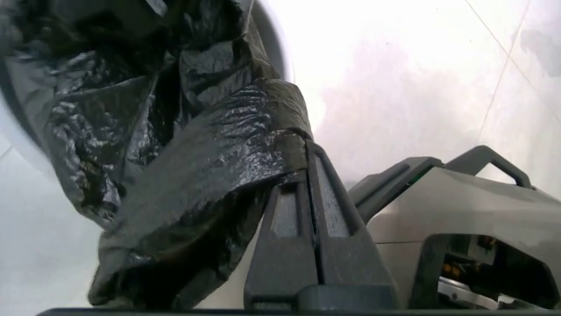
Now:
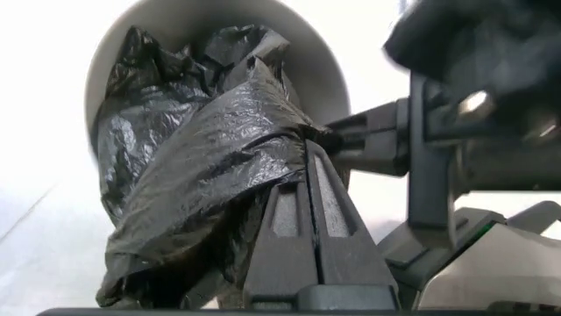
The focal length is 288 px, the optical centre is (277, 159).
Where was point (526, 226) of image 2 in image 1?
[461, 169]
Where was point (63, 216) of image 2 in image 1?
[13, 195]
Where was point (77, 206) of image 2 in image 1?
[28, 184]
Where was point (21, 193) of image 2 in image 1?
out of view
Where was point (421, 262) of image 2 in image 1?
[363, 204]
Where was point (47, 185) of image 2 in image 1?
out of view
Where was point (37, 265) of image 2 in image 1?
out of view
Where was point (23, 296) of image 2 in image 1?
out of view
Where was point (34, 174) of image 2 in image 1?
out of view
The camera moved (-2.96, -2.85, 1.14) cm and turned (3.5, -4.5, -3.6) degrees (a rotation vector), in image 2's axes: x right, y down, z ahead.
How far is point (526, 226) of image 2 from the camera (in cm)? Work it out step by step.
In image 1: (461, 169)
Lens distortion: small
With the camera's turn undone = (461, 169) rotated by (-3.5, 4.5, 3.6) degrees = (494, 201)
Parallax in x = 494 - 526 = -32 px
Pixels from centre = 494 - 277 = 217 px
Depth = (focal length * move right - pixels from centre * move ahead) / parallax = (288 * (-2.96) - 217 * 1.14) / (-32) = (-852.48 - 247.38) / (-32) = -1099.86 / (-32) = 34.4 cm
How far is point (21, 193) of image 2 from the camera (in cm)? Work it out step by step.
In image 1: out of view, so can't triangulate
Estimated depth ~ 38.7 cm
